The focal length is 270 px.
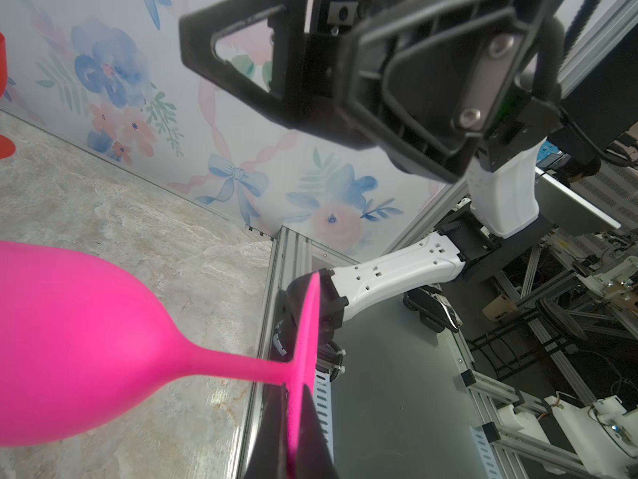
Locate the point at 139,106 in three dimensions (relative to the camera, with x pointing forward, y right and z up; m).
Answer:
(0.529, -0.378, 0.261)

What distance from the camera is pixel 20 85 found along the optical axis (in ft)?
1.628

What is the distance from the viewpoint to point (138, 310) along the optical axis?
0.098 meters

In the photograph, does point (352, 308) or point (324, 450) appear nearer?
point (324, 450)

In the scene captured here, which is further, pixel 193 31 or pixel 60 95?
pixel 60 95

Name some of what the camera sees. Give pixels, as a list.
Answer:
- pink wine glass (36, 344)

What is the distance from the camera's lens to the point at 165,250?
452 millimetres

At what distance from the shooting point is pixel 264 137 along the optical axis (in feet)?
1.874

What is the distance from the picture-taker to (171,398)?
1.032ft

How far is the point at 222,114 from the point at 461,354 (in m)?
0.799

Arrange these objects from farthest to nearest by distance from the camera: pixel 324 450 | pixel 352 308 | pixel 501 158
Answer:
1. pixel 352 308
2. pixel 501 158
3. pixel 324 450

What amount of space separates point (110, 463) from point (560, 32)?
1.597ft

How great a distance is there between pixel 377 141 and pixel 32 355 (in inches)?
5.21

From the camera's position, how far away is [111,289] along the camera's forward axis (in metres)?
0.096

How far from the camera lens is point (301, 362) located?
0.088 meters

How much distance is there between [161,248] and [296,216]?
1.086 feet

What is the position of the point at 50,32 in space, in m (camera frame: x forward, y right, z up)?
(0.453, -0.499, 0.362)

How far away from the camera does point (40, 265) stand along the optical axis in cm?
8.8
